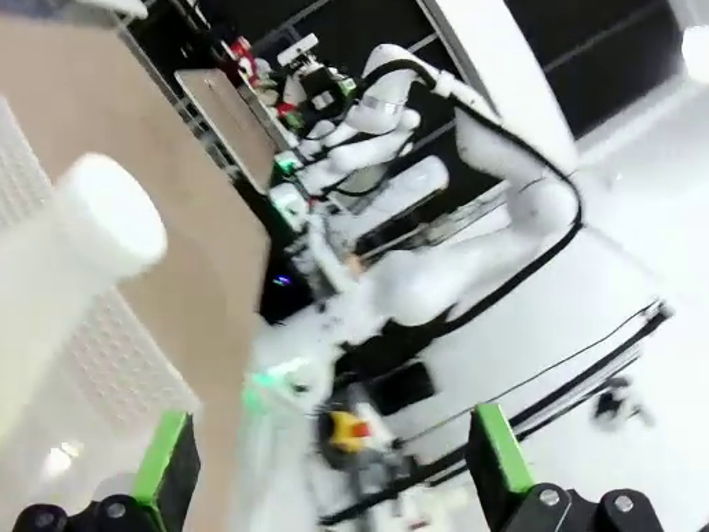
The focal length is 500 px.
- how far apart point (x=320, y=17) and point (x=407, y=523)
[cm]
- Best guess: 430.6 cm.
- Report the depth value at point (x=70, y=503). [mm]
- Depth: 255 mm.
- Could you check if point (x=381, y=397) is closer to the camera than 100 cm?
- No
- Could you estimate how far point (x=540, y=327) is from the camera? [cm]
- About 350.8 cm.
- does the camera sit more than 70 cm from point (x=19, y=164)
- No
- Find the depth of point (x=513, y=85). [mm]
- Maybe 4440 mm.
